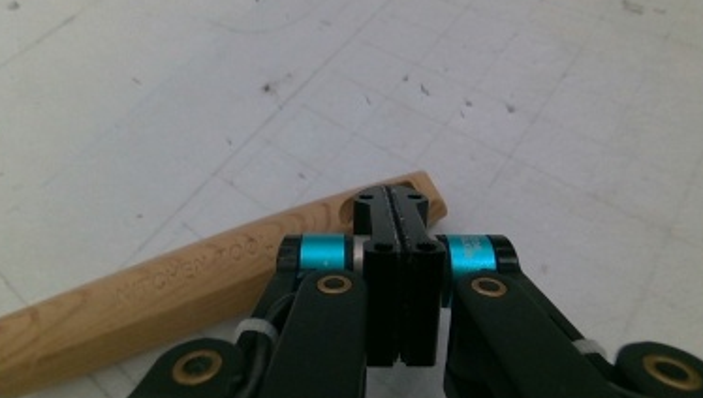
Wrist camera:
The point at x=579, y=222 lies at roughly 11.8 cm from the camera.
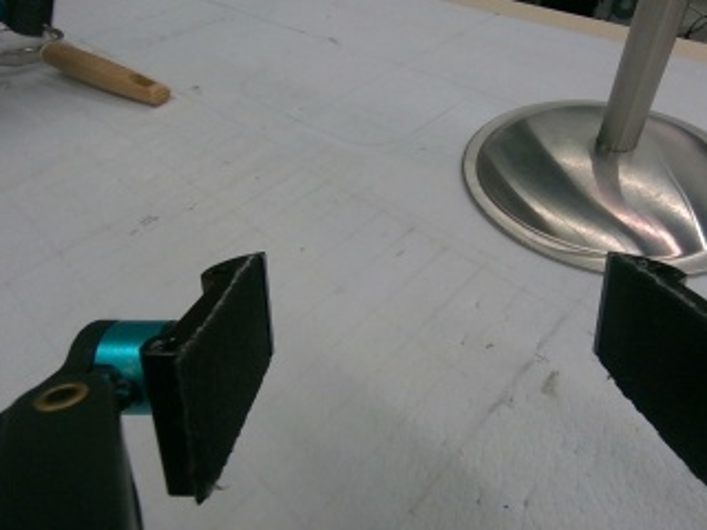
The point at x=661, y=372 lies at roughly 8.1 cm from the camera.
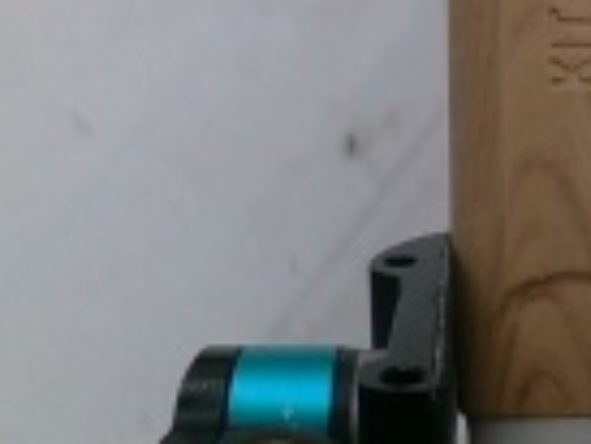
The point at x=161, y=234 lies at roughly 18.8 cm from the camera.
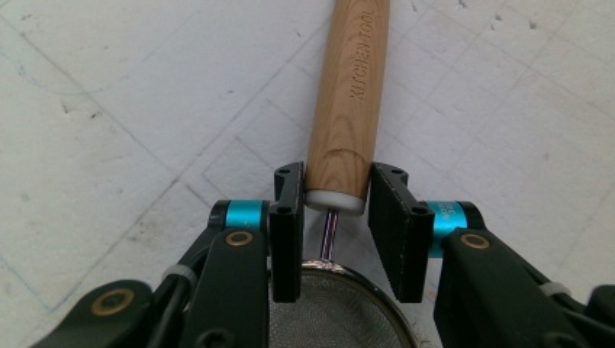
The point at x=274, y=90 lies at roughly 12.9 cm from the camera.
